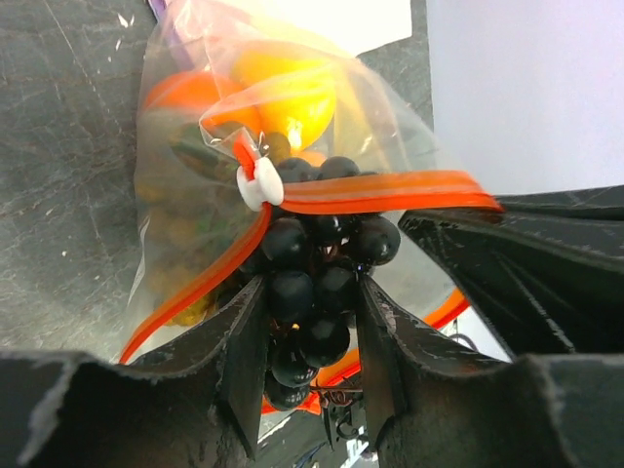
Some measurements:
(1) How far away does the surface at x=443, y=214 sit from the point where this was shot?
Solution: The camera sees the surface at x=443, y=214 at a depth of 5 inches.
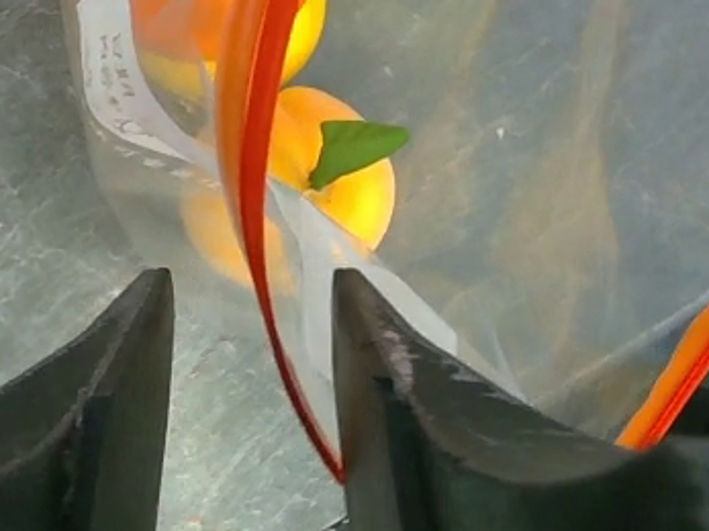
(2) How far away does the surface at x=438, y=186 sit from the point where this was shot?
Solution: The camera sees the surface at x=438, y=186 at a depth of 17 inches.
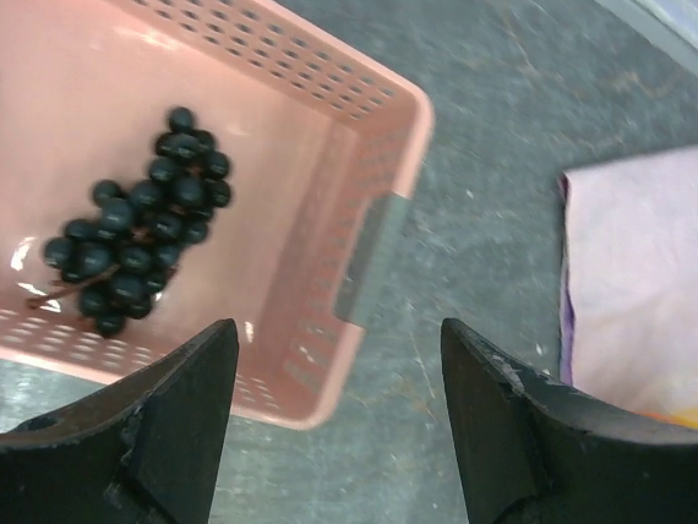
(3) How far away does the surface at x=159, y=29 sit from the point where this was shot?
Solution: The camera sees the surface at x=159, y=29 at a depth of 12 inches.
